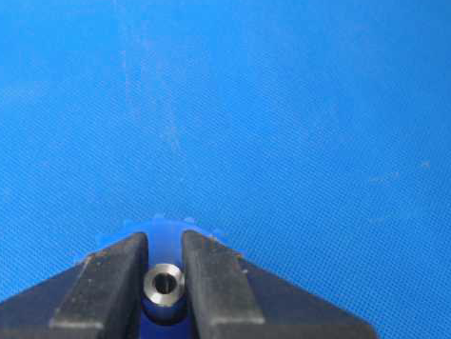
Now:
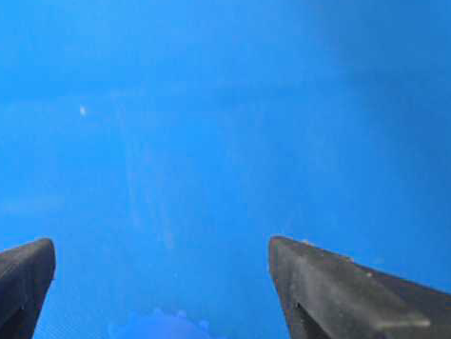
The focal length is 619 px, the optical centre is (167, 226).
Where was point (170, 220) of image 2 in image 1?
[173, 111]
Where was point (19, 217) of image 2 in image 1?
out of view
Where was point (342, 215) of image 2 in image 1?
[381, 107]
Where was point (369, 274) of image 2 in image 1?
on the gripper
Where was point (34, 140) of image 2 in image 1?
[6, 14]
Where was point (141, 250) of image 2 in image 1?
[137, 148]
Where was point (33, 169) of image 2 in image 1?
[5, 50]
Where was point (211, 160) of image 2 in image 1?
[223, 40]
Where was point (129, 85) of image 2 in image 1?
out of view
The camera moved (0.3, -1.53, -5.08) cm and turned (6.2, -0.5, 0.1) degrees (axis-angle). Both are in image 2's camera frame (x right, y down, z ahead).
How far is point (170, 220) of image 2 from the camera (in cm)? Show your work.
In image 1: (173, 111)
Lens distortion: small
With the camera's turn undone = (173, 111) rotated by (-6.2, 0.5, -0.1) degrees = (178, 179)
Shift in y = 179 - 220 = -41 px
Pixels from centre = 179 - 226 = -47 px
Depth = (focal length * move down - pixels from centre * move ahead) / shift = (619 * (-1.53) - (-47) * (-5.08)) / (-41) = (-947.07 - 238.76) / (-41) = -1185.83 / (-41) = 28.9 cm
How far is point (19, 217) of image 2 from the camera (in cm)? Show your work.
In image 1: out of view, so can't triangulate
Estimated depth ~ 29.4 cm
